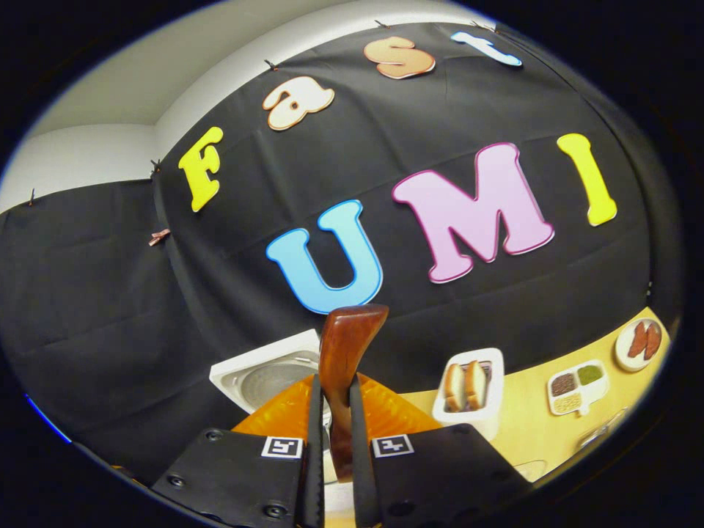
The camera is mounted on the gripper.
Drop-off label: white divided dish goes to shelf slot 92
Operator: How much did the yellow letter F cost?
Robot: The photo can't tell us what it cost.
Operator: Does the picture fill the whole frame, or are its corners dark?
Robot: The corners are dark, with the scene showing inside a rounded fisheye view.
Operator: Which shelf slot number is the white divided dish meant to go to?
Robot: It is meant to go to shelf slot 92.
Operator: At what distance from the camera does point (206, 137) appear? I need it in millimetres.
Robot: Point (206, 137) sits about 722 millimetres away.
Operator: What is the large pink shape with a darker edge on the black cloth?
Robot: A letter M
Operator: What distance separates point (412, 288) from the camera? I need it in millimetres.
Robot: Somewhere near 629 millimetres.
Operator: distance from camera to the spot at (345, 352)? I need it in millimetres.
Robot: About 109 millimetres from the camera.
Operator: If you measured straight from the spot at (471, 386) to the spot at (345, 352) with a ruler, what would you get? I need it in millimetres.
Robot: It comes to 367 millimetres.
